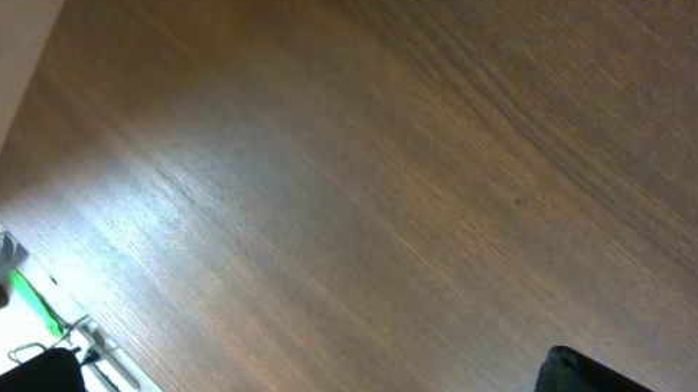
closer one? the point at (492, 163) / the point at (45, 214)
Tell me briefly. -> Closer: the point at (492, 163)
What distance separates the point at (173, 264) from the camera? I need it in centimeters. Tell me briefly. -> Maybe 42 cm.
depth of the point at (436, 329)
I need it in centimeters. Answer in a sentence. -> The camera is 36 cm from the point at (436, 329).
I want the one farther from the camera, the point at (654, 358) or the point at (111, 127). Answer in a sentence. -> The point at (111, 127), it's more distant.
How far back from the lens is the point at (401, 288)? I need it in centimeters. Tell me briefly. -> 36 cm from the camera.
